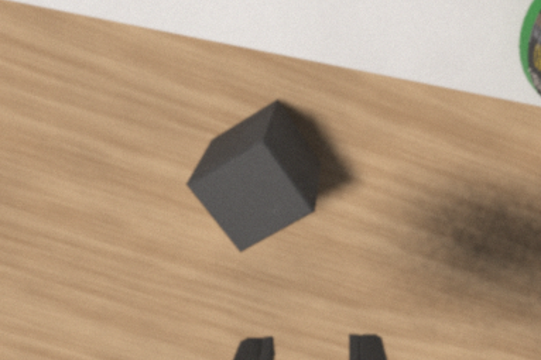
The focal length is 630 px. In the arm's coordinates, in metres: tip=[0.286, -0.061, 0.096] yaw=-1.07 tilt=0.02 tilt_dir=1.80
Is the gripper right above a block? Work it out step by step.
Block: pixel (257, 177)
Going straight down, the gripper lands at: (331, 133)
Offset right in the picture ≈ -0.025 m
Offset up in the picture ≈ 0.001 m
Picture right, in the arm's axes = (cos(yaw), sin(yaw)) = (cos(-1.07), sin(-1.07)) = (0.480, -0.877)
Picture up, in the arm's axes = (-sin(yaw), cos(yaw)) = (0.877, 0.480)
Move = offset right · picture right + offset up · picture up = -0.025 · (0.480, -0.877) + 0.001 · (0.877, 0.480) = (-0.011, 0.022) m
Target = tip + move = (0.286, -0.061) + (-0.011, 0.022) = (0.275, -0.039) m
Distance to move = √((-0.011)² + 0.022²) = 0.025 m
Lined up (within 0.02 m)? 0.025 ≥ 0.02, so no
